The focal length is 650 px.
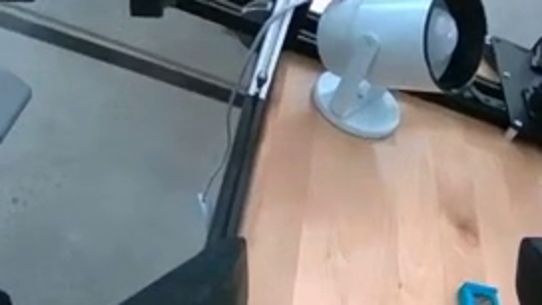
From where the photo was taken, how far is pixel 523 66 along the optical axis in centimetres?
86.5

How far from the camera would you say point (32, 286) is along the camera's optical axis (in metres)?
1.392

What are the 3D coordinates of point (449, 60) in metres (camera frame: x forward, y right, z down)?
(0.627, 0.178, -0.091)

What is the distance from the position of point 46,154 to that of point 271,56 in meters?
1.114

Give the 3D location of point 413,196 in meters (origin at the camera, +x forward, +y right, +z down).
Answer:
(0.650, 0.147, 0.045)

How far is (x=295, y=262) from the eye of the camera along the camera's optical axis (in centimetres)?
54.5

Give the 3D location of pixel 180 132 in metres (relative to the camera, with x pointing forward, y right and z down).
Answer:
(1.833, -0.248, -0.055)

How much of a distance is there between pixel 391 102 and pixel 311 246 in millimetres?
241

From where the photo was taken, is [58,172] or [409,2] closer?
[409,2]

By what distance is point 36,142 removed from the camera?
5.456 ft

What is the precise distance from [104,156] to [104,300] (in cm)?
42.0

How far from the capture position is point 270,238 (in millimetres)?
555

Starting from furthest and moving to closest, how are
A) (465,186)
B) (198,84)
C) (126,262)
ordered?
(198,84) → (126,262) → (465,186)

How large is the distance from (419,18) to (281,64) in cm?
20.5

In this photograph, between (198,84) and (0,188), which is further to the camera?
(198,84)

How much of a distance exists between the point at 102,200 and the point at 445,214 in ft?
3.669

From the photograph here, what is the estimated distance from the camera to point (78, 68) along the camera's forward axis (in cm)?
189.4

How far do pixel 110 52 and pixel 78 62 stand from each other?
4.29 inches

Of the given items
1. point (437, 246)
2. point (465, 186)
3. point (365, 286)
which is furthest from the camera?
point (465, 186)

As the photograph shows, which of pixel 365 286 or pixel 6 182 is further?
pixel 6 182

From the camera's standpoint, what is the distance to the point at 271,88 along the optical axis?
0.700m

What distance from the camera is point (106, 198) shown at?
1.608 meters

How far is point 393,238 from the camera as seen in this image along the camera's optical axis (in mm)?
598
